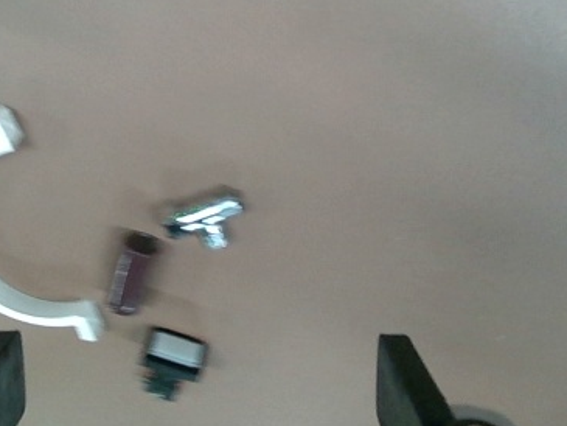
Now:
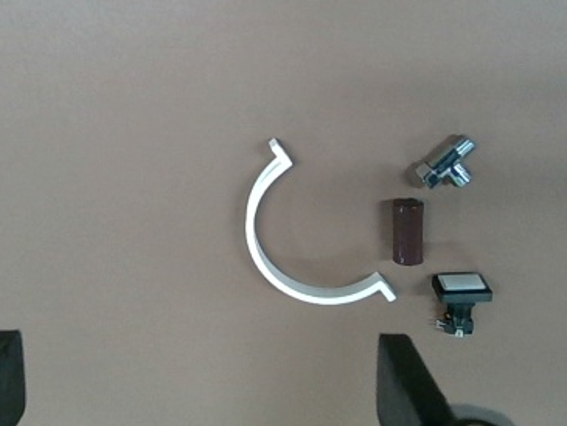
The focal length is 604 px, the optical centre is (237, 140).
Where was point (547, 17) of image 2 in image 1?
[389, 94]
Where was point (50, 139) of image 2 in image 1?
out of view
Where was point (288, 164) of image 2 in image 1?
[16, 142]
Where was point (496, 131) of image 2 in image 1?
[278, 201]
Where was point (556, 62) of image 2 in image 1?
[379, 152]
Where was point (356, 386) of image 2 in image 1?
[33, 403]
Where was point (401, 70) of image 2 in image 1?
[189, 86]
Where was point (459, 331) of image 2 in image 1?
[161, 395]
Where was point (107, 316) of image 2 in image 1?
out of view
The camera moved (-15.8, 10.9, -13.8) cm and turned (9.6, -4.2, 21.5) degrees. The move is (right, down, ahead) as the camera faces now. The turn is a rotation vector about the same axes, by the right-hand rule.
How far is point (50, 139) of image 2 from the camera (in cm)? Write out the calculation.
Same point in image 1: out of view, so can't triangulate
Estimated depth ≈ 60.2 cm
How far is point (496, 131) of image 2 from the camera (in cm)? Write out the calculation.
Same point in image 1: (278, 201)
Lens distortion: small
Without the rotation = (278, 201) rotated by (-9.6, 4.2, -21.5) degrees = (363, 276)
Shift in y = 276 - 131 = 145 px
Pixels from centre = 276 - 140 = 136 px
Depth = (focal length × move down - pixels from centre × move ahead) / shift = (604 × 10.9 - 136 × (-13.8)) / 145 = (6583.6 - (-1876.8)) / 145 = 8460.4 / 145 = 58.3 cm
